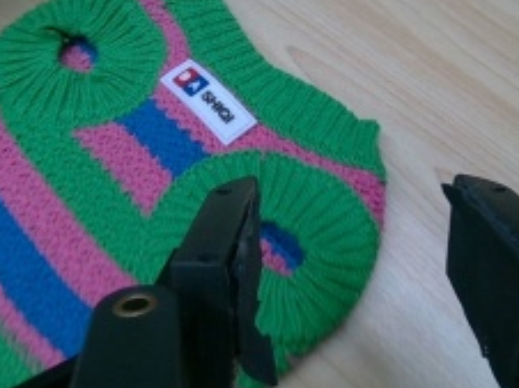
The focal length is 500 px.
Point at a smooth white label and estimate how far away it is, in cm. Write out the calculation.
Position in the image: (191, 81)
Edges: (196, 113), (224, 85)
Apparent size = sqrt((224 - 196)^2 + (113 - 85)^2) = 40 px
Real size ≈ 1.4 cm
Depth = focal length * real size / apparent size = 500 * 1.4 / 40 = 17.5 cm
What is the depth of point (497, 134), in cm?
18.0
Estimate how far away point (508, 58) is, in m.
0.20
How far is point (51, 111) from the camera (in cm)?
17.4
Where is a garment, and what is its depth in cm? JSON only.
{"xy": [21, 175], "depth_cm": 16.3}
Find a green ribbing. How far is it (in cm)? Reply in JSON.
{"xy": [285, 102], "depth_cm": 17.7}
